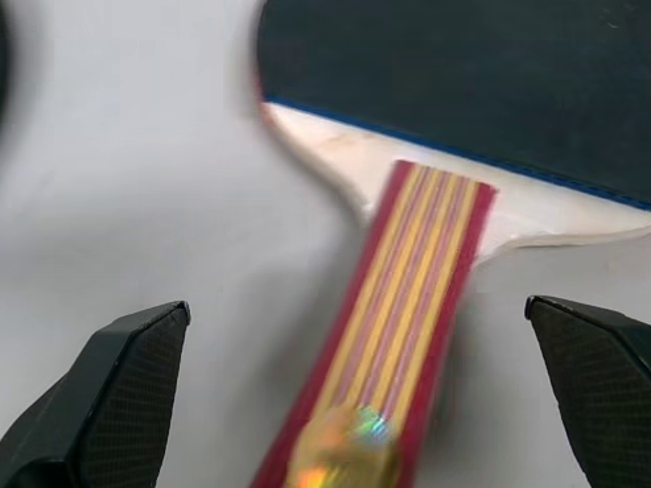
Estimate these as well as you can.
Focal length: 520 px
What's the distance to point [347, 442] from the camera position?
Depth: 9.8cm.

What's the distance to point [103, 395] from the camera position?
Depth: 6.5cm.

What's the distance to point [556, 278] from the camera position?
Depth: 14.4cm.

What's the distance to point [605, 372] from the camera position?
Depth: 8.0cm.

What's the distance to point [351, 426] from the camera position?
Depth: 10.0cm.

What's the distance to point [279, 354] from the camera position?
Depth: 13.0cm.

